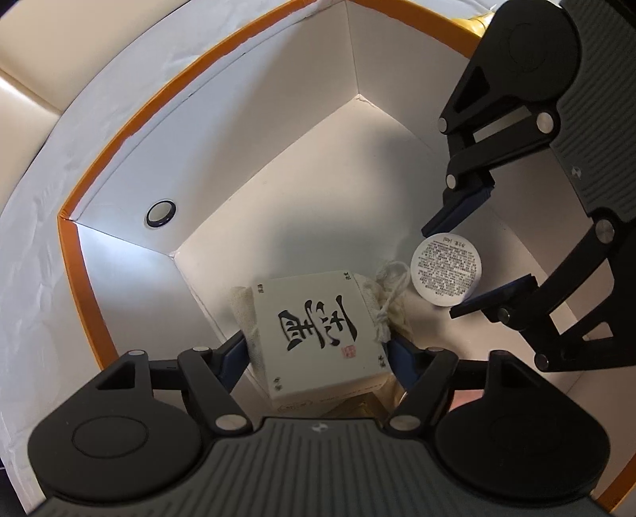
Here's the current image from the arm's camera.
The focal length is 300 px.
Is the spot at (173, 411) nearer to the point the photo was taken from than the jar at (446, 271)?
yes
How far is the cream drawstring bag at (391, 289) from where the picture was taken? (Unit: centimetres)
Approximately 15.0 cm.
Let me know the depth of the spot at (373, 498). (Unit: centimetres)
It's about 4.0 cm away.
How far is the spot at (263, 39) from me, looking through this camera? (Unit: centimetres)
The camera is 12.4 cm from the spot at (263, 39).
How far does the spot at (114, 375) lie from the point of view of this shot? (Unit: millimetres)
Depth: 71 mm.
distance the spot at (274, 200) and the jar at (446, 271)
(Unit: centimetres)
~13.0 cm
